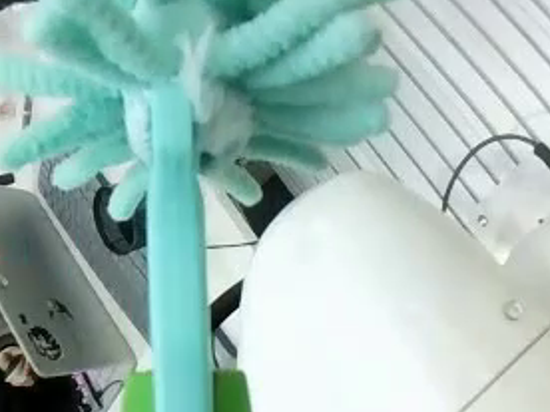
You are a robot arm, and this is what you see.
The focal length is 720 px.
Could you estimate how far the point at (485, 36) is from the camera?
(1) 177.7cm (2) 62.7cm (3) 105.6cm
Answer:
(2) 62.7cm
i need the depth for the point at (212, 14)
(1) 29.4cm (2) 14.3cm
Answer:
(2) 14.3cm
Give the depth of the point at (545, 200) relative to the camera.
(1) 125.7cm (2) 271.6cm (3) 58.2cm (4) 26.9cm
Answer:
(3) 58.2cm
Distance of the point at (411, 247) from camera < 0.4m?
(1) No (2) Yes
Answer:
(2) Yes
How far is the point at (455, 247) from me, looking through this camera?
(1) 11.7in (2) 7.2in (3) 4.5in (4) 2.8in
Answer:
(1) 11.7in
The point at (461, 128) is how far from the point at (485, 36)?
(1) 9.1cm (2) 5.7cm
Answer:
(1) 9.1cm
